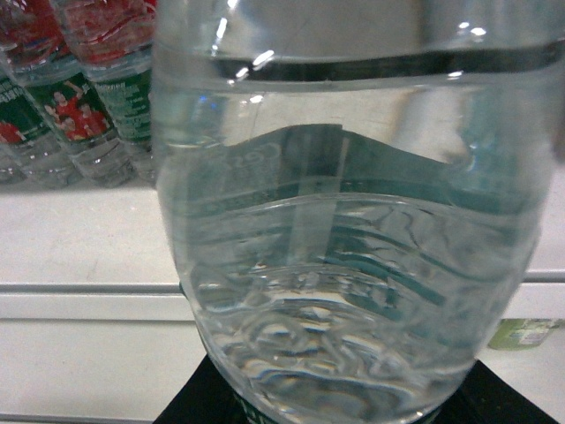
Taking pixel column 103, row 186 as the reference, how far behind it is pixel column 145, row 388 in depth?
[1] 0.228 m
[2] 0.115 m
[2]
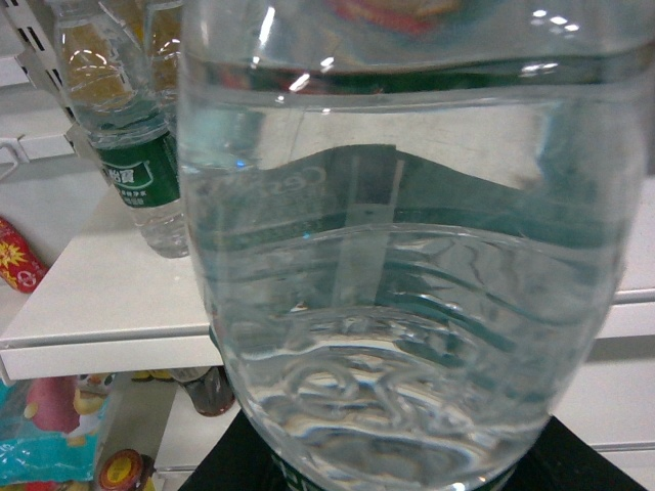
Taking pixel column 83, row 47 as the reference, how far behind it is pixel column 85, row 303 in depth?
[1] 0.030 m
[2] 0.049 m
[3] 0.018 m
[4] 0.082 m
[4]
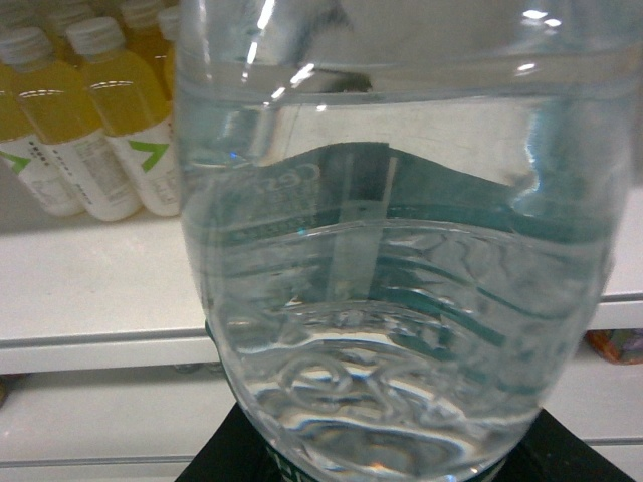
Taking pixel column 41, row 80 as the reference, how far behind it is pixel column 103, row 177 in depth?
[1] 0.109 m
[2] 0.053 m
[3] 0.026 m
[2]
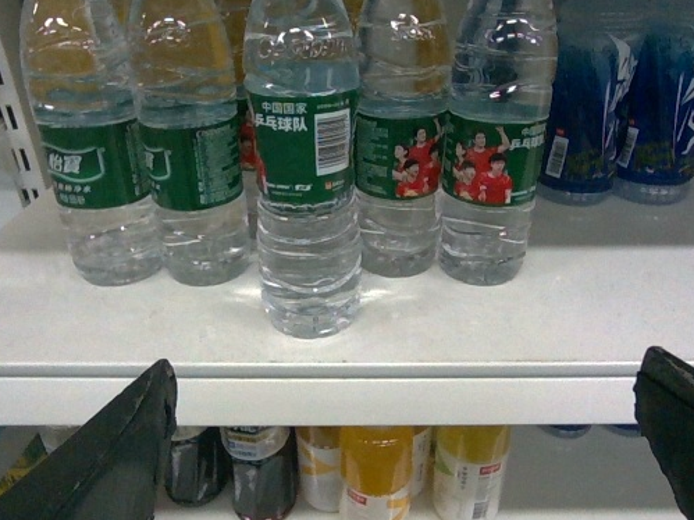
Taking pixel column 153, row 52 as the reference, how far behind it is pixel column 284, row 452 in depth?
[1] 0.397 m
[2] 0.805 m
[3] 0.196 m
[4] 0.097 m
[3]
